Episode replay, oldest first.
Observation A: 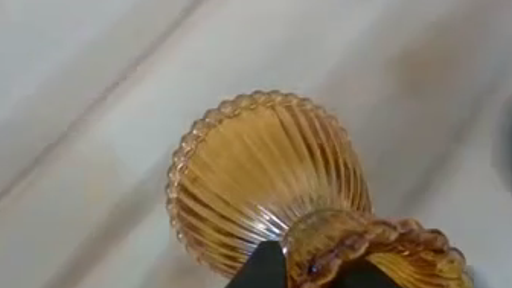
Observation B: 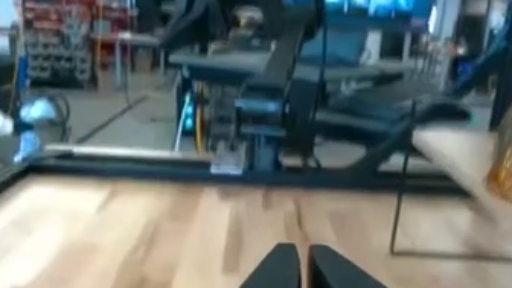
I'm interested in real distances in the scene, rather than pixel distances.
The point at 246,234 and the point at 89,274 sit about 0.138 m from each other.
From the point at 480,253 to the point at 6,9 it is 3.688 m.
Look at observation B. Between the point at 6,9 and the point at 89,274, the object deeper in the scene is the point at 6,9.
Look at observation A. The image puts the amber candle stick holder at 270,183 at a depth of 0.127 m.
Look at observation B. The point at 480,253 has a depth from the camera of 0.428 m.
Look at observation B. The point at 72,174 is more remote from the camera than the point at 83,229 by 0.110 m.
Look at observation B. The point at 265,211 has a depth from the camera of 0.482 m.
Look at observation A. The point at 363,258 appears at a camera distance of 0.094 m.
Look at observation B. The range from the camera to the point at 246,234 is 0.440 m.
